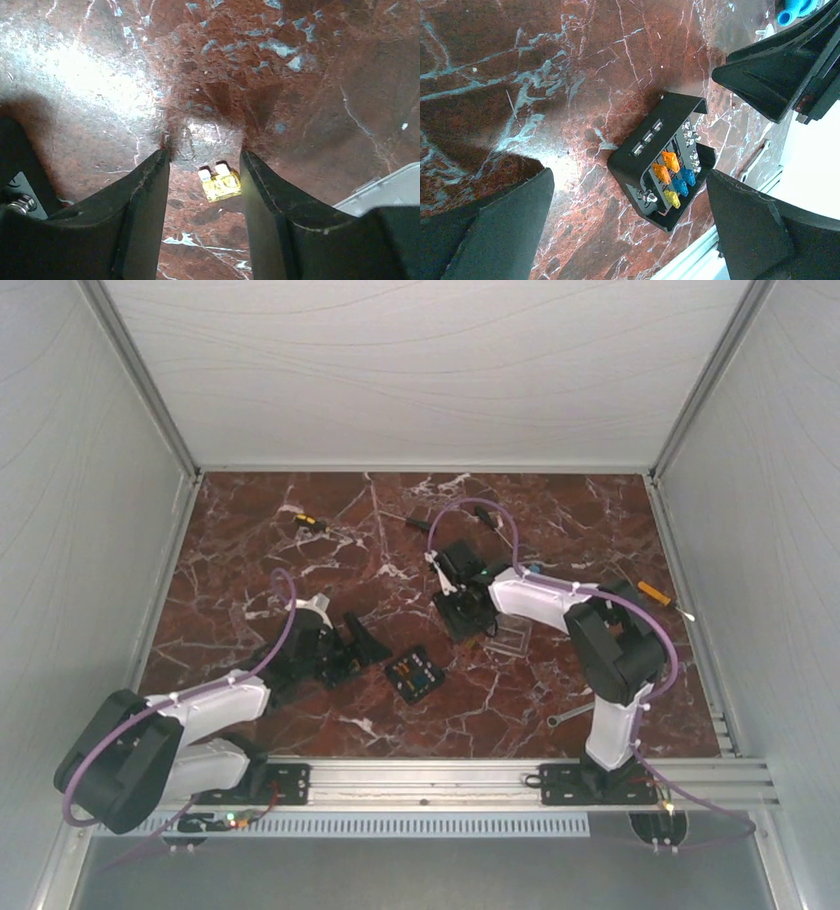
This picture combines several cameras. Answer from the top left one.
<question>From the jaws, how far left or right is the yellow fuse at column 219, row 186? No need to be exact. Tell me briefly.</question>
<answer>Around 12 mm right.</answer>
